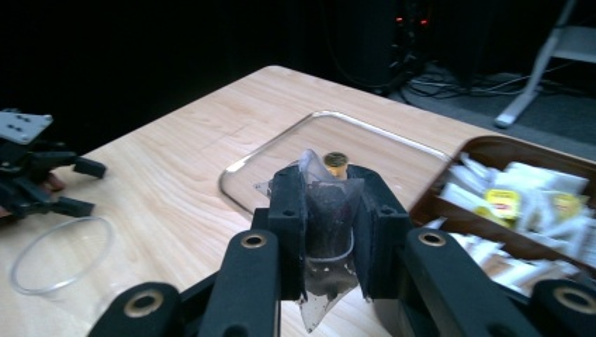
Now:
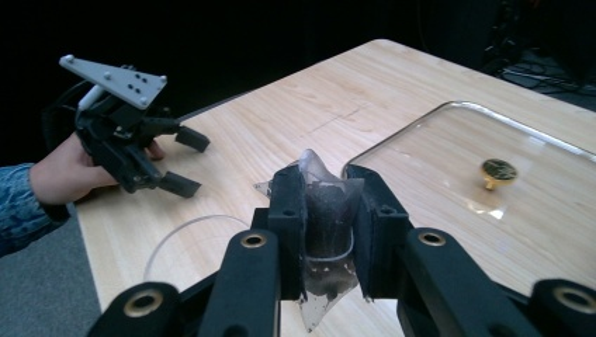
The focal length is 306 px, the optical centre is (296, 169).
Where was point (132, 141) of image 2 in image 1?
[22, 174]
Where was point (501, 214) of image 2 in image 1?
hidden
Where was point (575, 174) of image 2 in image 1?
[399, 157]
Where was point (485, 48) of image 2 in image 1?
[390, 64]
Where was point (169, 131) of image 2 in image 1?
[65, 162]
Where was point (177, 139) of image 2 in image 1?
[75, 169]
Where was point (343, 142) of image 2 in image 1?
[227, 155]
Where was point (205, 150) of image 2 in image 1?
[104, 176]
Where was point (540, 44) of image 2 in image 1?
[436, 57]
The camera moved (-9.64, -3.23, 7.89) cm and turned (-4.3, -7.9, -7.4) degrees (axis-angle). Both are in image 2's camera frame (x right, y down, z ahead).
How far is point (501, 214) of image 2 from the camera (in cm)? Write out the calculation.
In image 1: hidden, so can't triangulate
Estimated depth ≈ 30.2 cm
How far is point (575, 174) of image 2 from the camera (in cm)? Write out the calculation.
In image 1: (399, 157)
Lens distortion: small
Corrected for the turn = (399, 157) rotated by (4.3, 7.9, 7.4) degrees = (451, 150)
Disparity in x = 451 - 575 = -124 px
Pixels from centre = 451 - 296 = 155 px
Depth = (focal length · move right - pixels from centre · move ahead) / disparity = (306 · (-9.64) - 155 · 7.89) / (-124) = (-2949.84 - 1222.95) / (-124) = -4172.79 / (-124) = 33.7 cm
